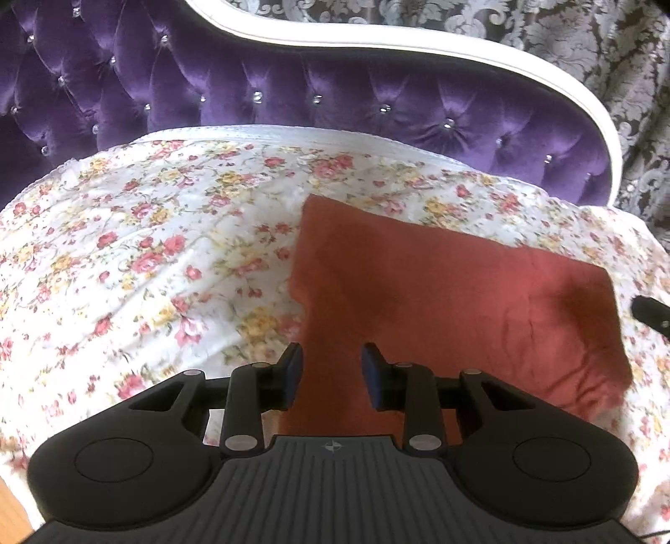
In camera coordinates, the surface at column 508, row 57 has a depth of 13.2 in.
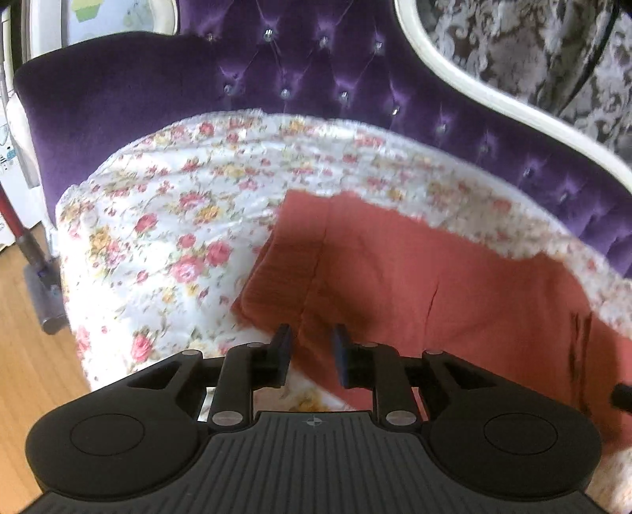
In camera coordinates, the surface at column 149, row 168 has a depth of 12.7 in.
